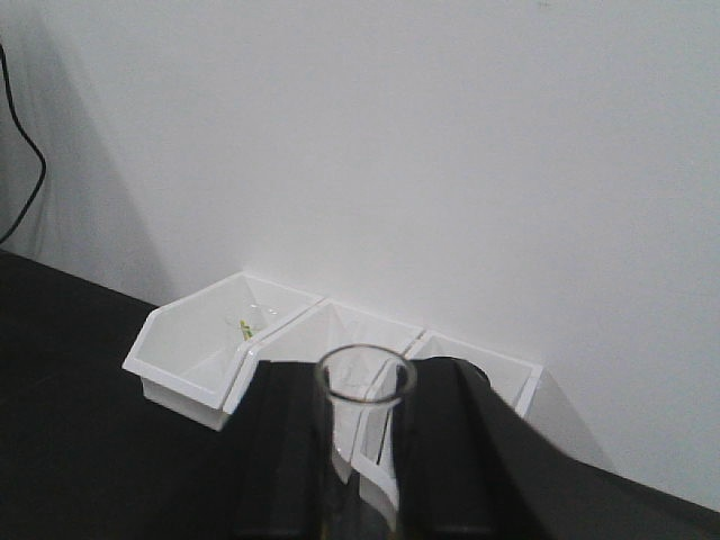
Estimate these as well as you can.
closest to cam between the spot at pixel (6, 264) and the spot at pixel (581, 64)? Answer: the spot at pixel (581, 64)
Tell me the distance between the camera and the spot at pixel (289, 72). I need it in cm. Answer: approx. 76.2 cm
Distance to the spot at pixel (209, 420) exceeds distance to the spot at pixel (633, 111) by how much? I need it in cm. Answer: approx. 10.0 cm
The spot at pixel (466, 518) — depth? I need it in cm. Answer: approx. 7.8 cm
